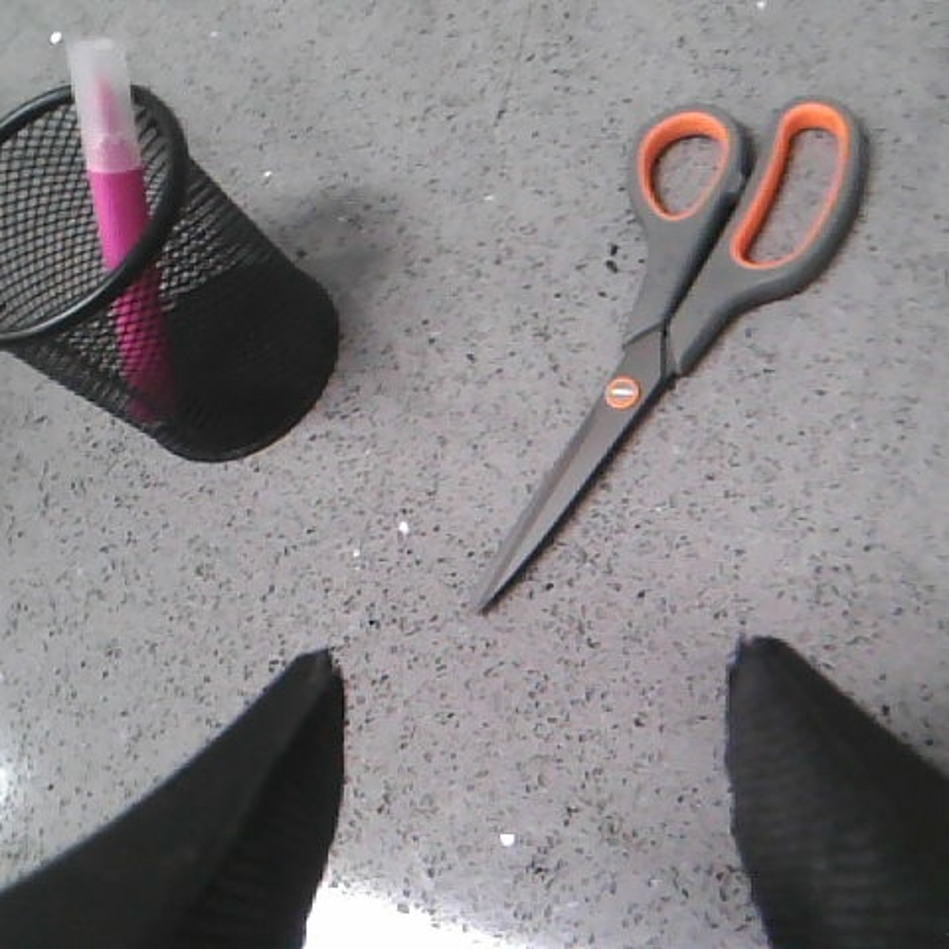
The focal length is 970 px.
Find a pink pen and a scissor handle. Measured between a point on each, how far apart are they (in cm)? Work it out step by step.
Pink pen: at (109, 103), depth: about 27.9 cm
Scissor handle: at (732, 285), depth: about 29.7 cm
Gap across the image: about 18.8 cm
Depth gap = 29.7 - 27.9 = 1.8 cm
Total distance = sqrt(gap across the image^2 + depth gap^2) = sqrt(18.8^2 + 1.8^2) = 18.9 cm
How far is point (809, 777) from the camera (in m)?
0.088
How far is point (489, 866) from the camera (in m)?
0.262
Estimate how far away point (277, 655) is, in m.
0.306
